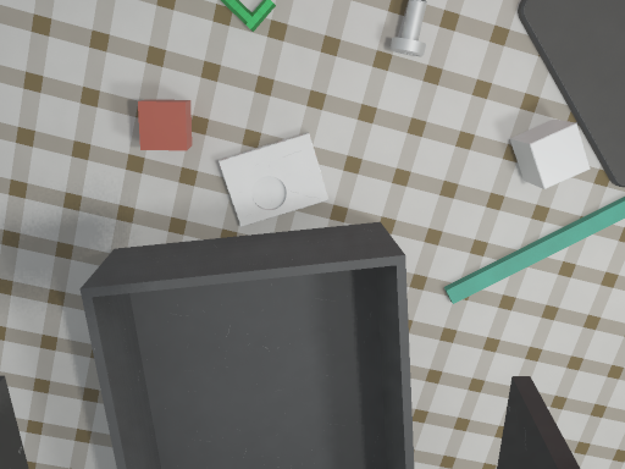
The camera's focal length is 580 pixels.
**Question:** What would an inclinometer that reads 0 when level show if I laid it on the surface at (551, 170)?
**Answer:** Approximately 0°.

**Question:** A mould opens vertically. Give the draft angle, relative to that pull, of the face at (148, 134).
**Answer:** Approximately 90°.

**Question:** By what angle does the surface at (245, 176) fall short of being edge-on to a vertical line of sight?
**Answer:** Approximately 90°.

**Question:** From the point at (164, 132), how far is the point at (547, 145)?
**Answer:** Approximately 25.1 cm.

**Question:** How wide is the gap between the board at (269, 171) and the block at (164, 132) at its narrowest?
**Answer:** Approximately 2.1 cm.

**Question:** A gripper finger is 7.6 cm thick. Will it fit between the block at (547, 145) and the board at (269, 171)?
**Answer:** Yes.

